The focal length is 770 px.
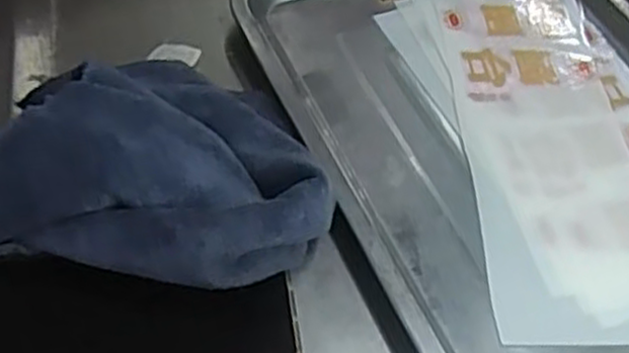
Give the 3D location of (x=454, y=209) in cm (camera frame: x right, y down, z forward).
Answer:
(7.8, 1.8, 42.2)

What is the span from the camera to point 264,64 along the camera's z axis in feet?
1.532

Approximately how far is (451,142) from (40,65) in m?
0.243

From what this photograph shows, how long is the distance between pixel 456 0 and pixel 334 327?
0.886 ft

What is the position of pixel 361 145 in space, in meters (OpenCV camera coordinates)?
(0.027, -0.018, 0.440)

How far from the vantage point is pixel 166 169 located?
0.348 m

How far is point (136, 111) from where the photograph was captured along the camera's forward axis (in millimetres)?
357

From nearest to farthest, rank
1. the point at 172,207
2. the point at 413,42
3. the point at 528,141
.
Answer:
the point at 172,207, the point at 528,141, the point at 413,42

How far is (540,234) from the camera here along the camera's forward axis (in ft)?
1.368

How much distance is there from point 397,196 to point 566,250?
9.7cm

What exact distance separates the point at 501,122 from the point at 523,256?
96 mm

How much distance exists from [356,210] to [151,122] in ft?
0.364

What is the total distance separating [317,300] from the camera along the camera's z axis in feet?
1.236

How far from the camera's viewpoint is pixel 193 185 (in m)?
0.351

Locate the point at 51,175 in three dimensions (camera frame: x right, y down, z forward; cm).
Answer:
(-11.4, 0.0, 34.0)

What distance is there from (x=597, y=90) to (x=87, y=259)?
1.077ft

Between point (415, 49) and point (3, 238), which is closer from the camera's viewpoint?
point (3, 238)

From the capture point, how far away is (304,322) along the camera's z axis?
14.58 inches

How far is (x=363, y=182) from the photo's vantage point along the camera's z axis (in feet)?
1.391

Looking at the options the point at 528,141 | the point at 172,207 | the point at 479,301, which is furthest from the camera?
the point at 528,141

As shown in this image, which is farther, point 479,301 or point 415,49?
point 415,49

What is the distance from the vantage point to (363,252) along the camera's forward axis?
375 millimetres

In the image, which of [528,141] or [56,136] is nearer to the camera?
[56,136]
